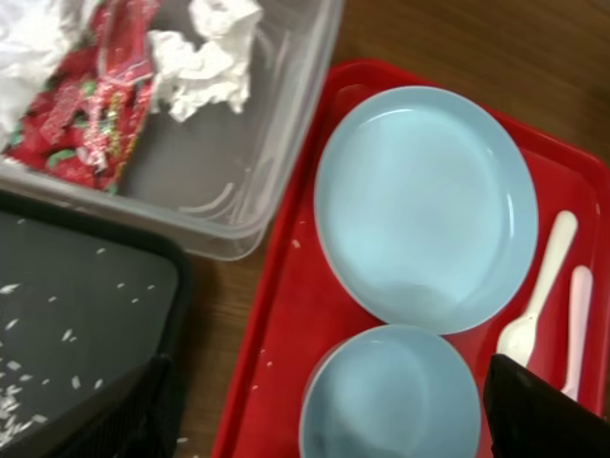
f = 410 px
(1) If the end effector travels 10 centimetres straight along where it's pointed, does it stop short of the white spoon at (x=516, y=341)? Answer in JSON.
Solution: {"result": true}
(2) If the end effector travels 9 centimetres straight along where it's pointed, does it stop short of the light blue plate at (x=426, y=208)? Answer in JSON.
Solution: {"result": true}
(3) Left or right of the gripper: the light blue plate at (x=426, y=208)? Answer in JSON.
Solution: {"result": "right"}
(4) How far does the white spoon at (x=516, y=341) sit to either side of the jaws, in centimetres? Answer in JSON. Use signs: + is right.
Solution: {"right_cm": 14.2}
